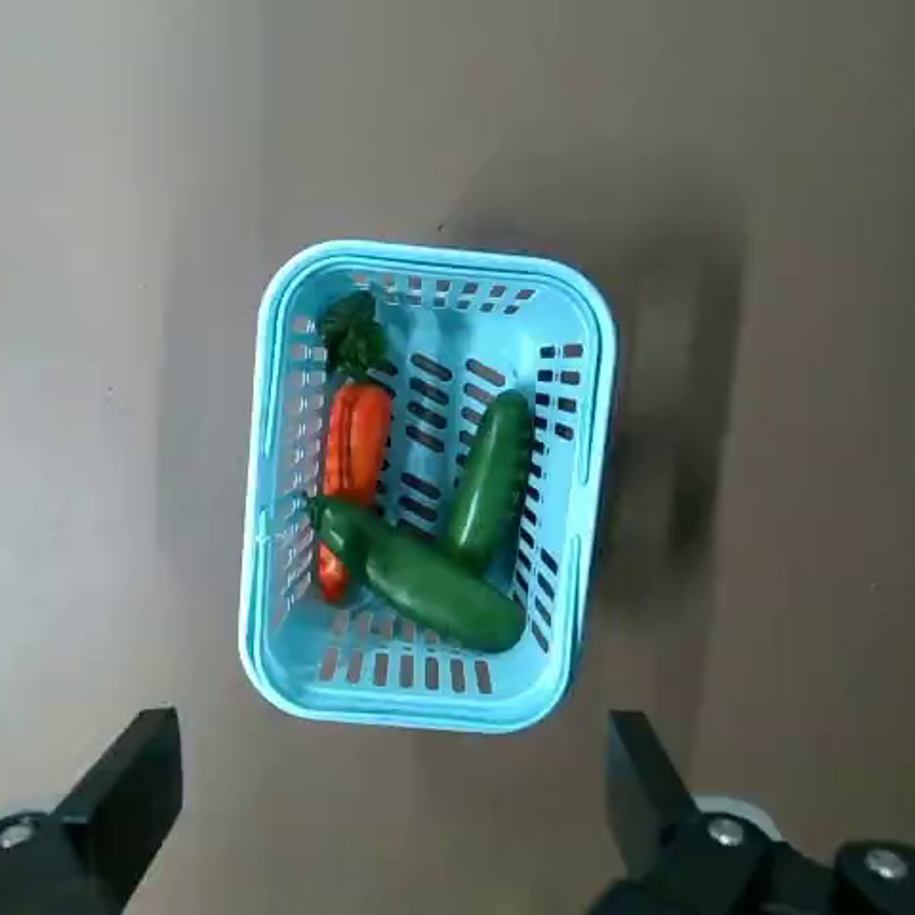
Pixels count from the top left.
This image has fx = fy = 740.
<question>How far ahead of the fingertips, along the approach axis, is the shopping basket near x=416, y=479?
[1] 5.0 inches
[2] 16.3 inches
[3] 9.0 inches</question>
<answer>2</answer>
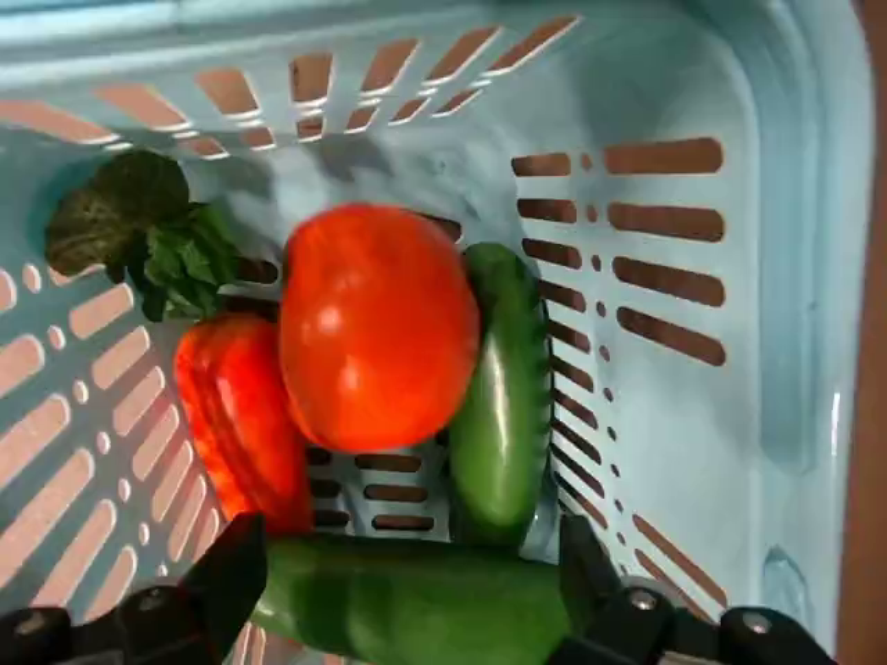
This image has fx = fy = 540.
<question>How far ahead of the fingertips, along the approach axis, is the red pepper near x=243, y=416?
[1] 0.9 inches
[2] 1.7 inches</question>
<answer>2</answer>
